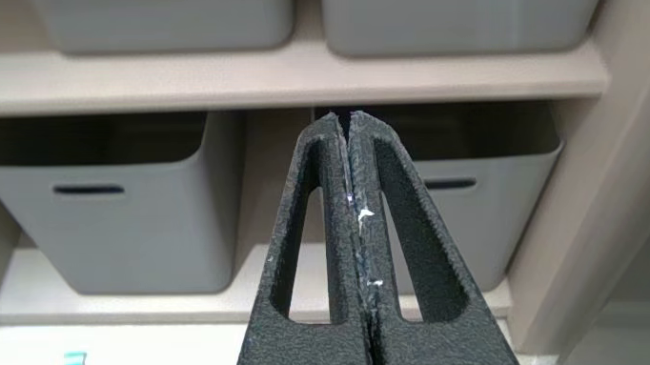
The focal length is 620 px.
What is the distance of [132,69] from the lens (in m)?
0.561

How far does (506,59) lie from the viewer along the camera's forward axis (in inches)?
21.80

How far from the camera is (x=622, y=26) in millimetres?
508

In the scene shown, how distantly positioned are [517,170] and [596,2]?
188 mm

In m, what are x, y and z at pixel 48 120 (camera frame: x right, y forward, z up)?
(-0.364, 0.791, 0.082)

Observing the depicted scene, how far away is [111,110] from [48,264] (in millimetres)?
450

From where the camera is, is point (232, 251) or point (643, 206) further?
point (232, 251)

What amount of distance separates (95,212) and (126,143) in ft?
0.945

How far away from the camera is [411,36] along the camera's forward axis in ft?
1.739

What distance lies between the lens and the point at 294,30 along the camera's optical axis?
0.584 meters

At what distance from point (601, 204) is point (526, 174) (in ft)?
0.263

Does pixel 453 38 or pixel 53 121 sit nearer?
pixel 453 38

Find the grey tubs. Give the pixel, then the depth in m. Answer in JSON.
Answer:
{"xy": [102, 199], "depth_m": 0.672}

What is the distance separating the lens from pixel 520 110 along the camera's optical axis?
2.419 feet

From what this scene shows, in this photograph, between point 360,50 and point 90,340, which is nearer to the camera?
point 360,50

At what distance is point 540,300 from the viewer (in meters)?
0.751

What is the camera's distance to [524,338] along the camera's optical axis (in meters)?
0.825

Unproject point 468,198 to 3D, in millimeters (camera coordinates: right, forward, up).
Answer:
(154, 678, -17)
